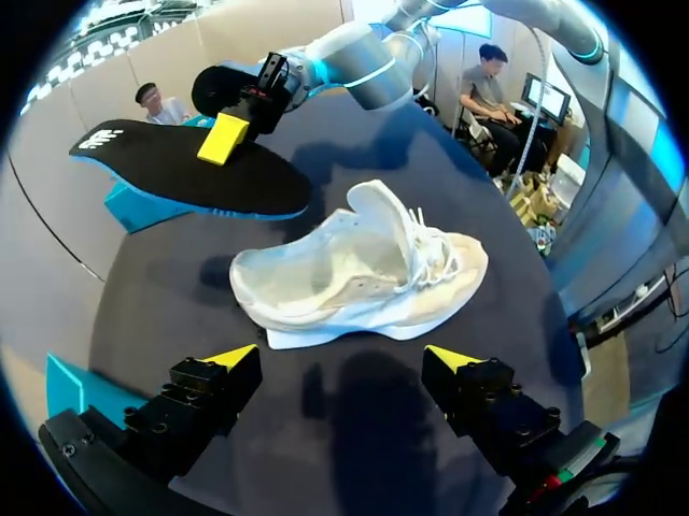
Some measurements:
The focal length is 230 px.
The camera is separated from pixel x=230, y=232 by thirty-seven centimetres.
The camera is separated from the insole located at x=184, y=167 by eleven centimetres.
The camera sees pixel x=286, y=307 at a depth of nineteen centimetres.
